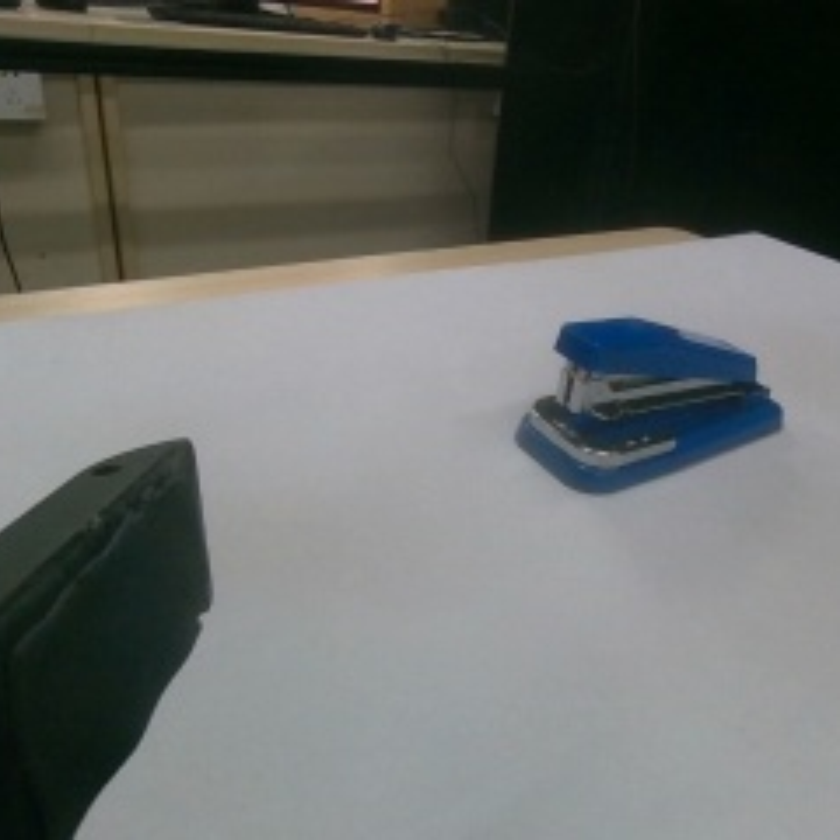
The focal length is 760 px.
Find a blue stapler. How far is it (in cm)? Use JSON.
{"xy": [663, 400], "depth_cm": 34.0}
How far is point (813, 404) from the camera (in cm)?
41.2
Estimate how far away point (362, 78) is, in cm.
134.3
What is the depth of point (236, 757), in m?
0.191
